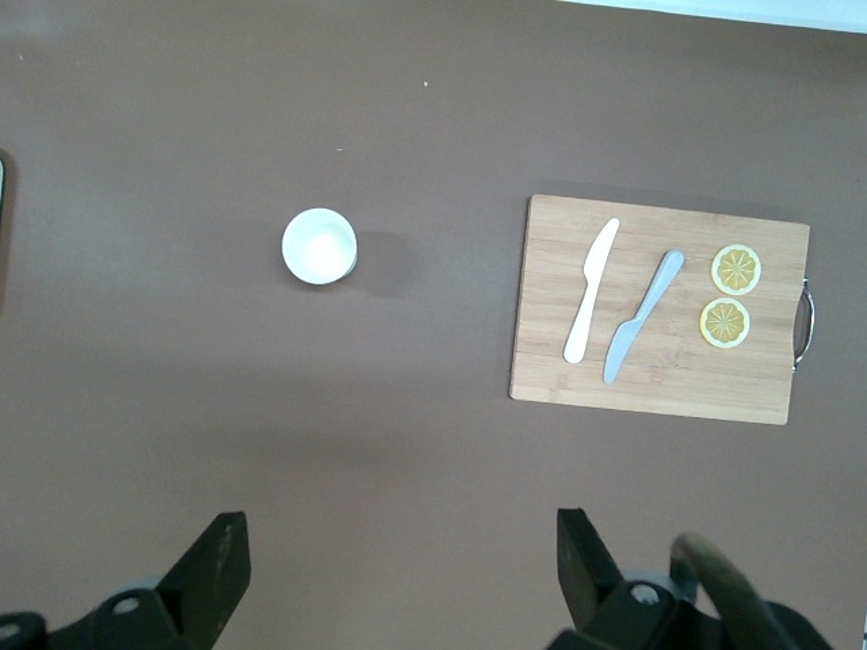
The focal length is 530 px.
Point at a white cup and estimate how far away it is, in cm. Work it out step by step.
Pixel: (320, 247)
Edge pixels: (319, 207), (319, 283)
Size in pixels = 283 - 207 = 76 px
Actual size ≈ 7.8 cm
Distance from the camera = focal length * actual size / size in pixels = 530 * 7.8 / 76 = 54.4 cm
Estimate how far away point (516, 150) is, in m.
0.615
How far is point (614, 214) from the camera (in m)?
0.604
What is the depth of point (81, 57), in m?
0.609
